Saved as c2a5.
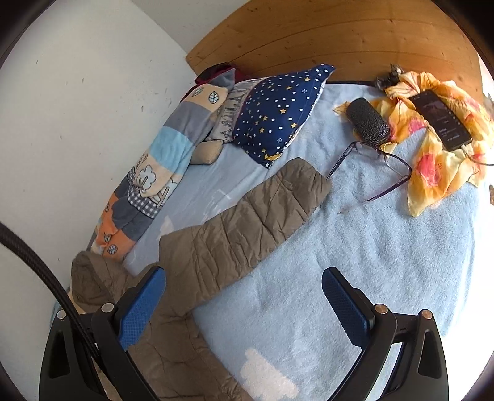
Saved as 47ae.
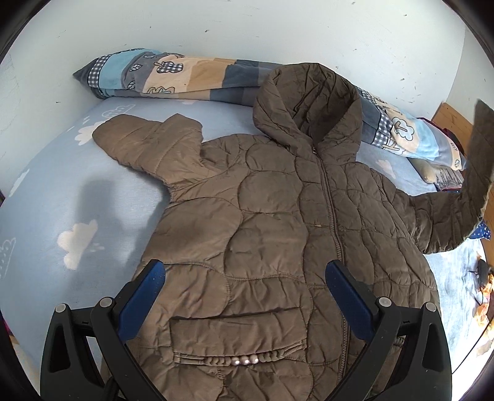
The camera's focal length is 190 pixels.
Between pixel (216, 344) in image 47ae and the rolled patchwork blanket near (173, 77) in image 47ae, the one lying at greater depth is the rolled patchwork blanket near (173, 77) in image 47ae.
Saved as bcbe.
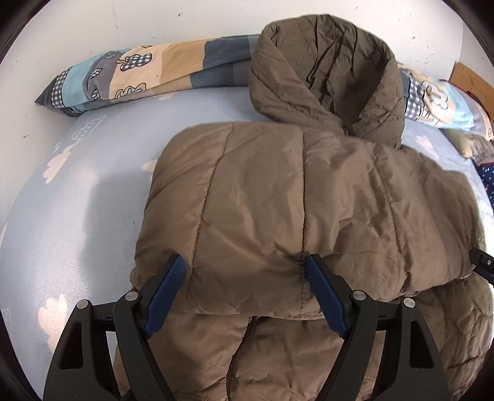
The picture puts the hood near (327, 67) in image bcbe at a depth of 267 mm.
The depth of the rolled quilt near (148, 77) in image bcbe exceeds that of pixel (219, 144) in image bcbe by 204 mm.
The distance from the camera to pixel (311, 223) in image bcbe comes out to 115 mm.
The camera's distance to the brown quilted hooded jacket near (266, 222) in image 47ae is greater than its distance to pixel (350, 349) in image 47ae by 106 mm.
